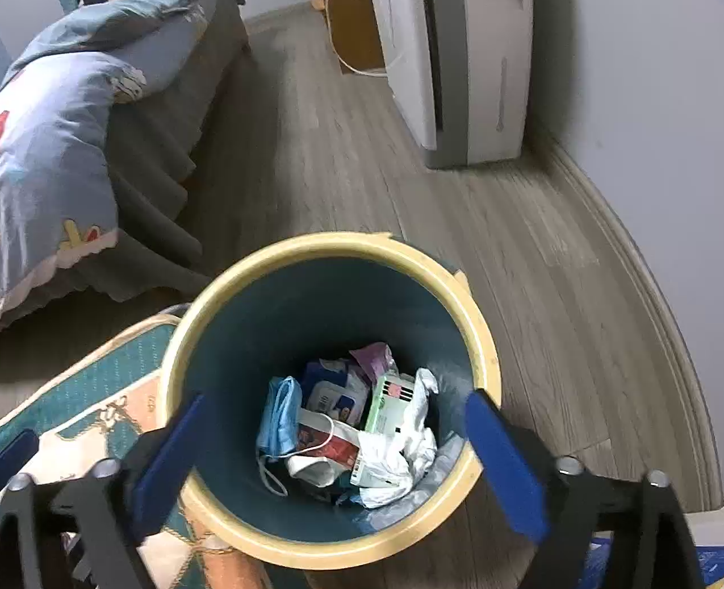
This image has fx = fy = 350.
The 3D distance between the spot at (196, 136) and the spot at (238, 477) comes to 0.77 m.
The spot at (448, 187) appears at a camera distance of 0.68 m.
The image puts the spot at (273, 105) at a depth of 1.02 m.
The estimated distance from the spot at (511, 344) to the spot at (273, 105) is 1.02 m.
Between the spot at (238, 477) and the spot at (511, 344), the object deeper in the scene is the spot at (511, 344).
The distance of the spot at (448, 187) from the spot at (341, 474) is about 0.57 m.
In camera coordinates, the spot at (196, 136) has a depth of 0.72 m.
